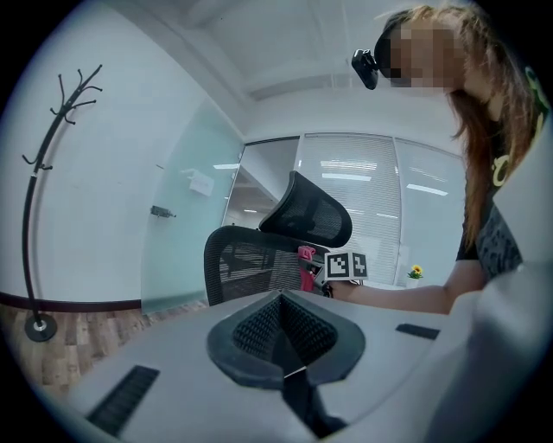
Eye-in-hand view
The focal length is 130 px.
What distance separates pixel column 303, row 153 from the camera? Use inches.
56.3 in
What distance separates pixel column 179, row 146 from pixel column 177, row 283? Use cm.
142.6 cm
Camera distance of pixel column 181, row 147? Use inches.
40.6 in
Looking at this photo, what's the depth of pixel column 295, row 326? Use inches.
3.1 in
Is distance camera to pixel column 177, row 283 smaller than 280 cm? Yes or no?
yes
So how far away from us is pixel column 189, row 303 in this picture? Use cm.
125.0 cm
